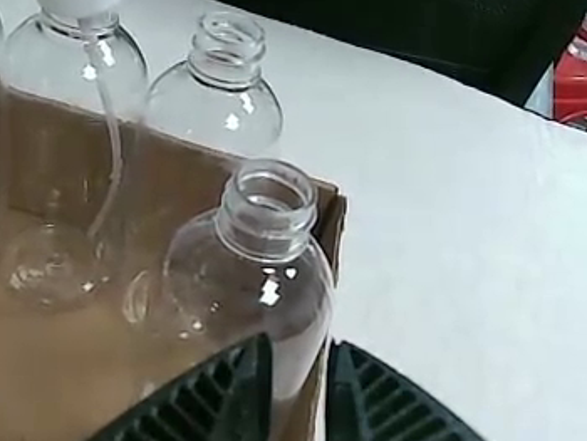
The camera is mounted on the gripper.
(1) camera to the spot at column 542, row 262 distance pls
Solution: 34.4cm
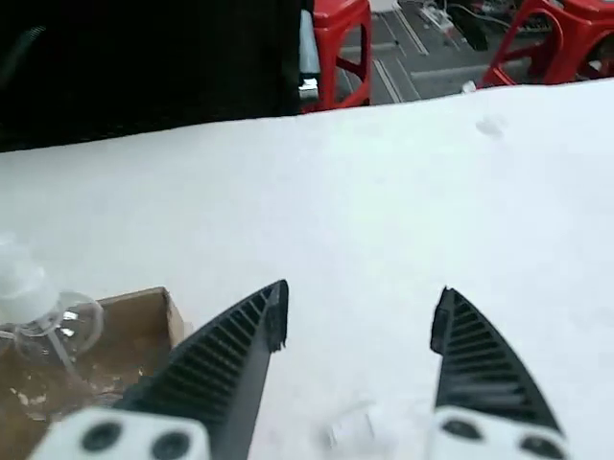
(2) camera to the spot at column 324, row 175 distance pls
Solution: 39.3cm
